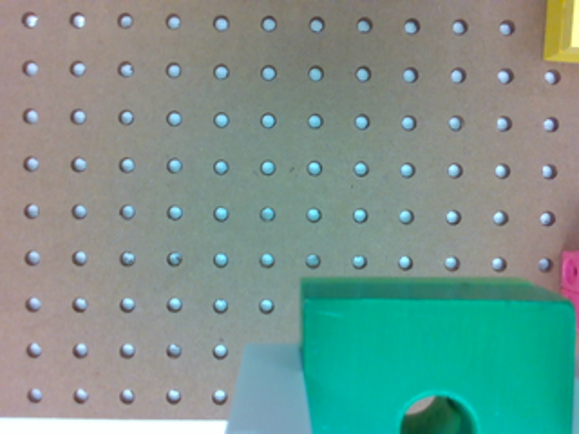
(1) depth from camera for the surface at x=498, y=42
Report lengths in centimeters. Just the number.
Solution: 29.9
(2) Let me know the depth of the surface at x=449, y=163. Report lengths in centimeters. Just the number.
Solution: 30.2
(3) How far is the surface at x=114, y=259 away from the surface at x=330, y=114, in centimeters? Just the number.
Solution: 14.1
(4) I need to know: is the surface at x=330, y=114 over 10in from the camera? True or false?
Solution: True
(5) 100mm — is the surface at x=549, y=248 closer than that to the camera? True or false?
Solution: False
